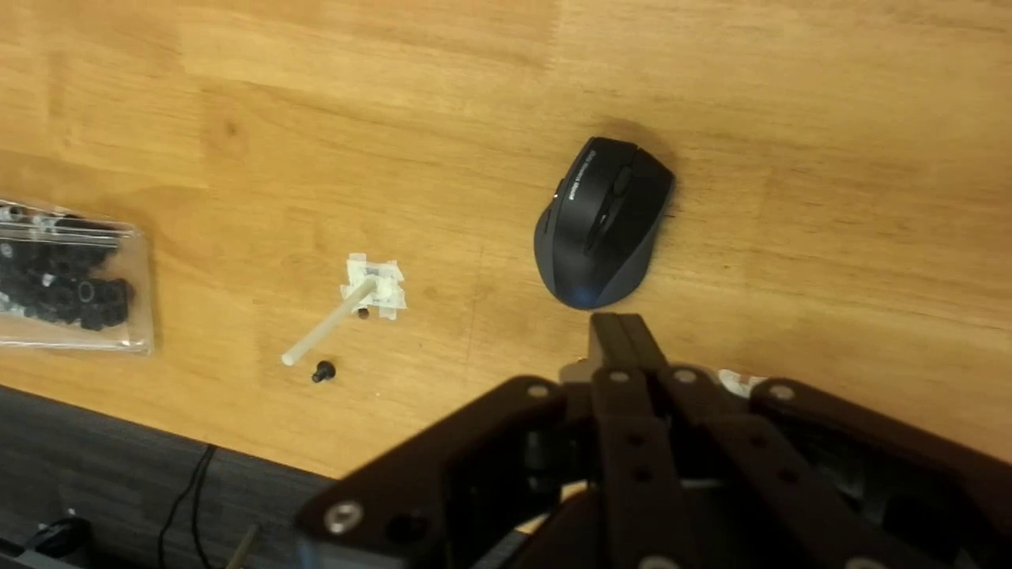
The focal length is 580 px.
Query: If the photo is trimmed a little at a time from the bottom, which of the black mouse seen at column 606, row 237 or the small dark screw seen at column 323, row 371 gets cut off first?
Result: The small dark screw
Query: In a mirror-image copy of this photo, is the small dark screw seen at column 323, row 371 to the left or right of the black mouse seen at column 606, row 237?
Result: Right
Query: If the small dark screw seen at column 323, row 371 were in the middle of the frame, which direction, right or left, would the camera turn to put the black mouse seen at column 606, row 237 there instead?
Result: Right
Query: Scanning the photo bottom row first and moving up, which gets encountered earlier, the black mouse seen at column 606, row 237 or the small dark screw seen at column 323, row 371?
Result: The small dark screw
